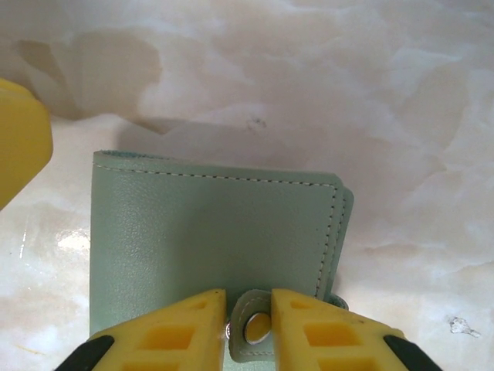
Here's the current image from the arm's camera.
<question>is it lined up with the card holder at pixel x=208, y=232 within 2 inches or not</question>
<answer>Yes.</answer>
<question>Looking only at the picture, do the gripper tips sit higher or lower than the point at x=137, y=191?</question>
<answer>Lower.</answer>
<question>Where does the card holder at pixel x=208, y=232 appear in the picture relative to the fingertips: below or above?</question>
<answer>Above.</answer>
